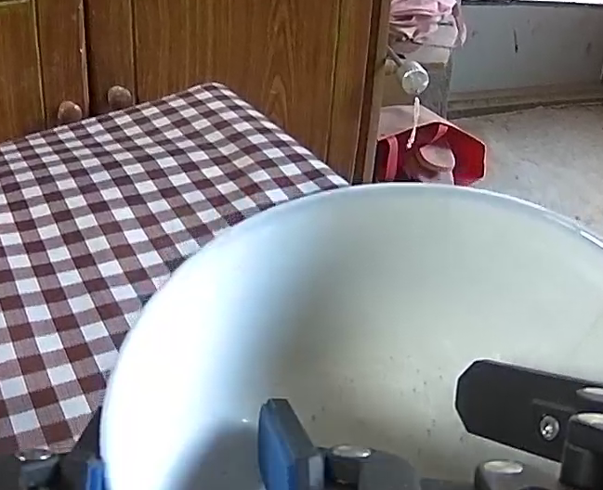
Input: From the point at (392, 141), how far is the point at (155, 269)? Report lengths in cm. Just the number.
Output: 76.1
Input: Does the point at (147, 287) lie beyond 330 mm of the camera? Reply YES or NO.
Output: YES
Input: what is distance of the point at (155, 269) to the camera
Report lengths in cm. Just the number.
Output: 48.9
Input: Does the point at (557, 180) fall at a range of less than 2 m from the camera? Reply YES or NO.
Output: YES
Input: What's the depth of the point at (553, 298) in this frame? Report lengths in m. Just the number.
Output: 0.160
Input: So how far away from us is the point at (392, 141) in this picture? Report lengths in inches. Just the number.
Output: 46.3
